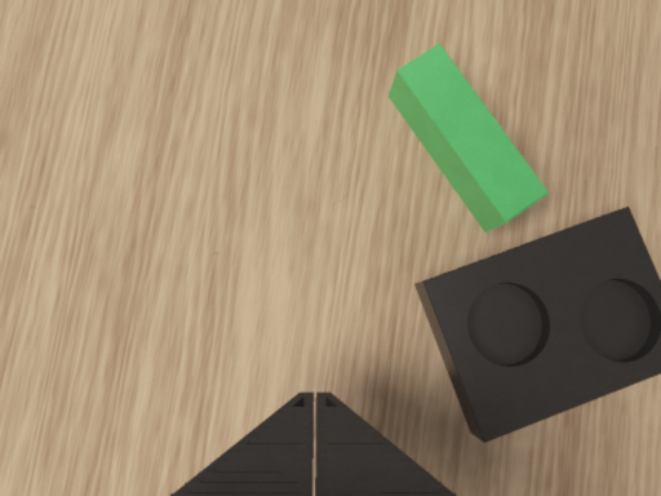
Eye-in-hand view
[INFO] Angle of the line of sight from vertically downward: 7 deg
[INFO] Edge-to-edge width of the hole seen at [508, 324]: 0.03 metres
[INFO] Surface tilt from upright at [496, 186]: 90 deg
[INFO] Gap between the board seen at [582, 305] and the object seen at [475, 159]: 0.01 metres
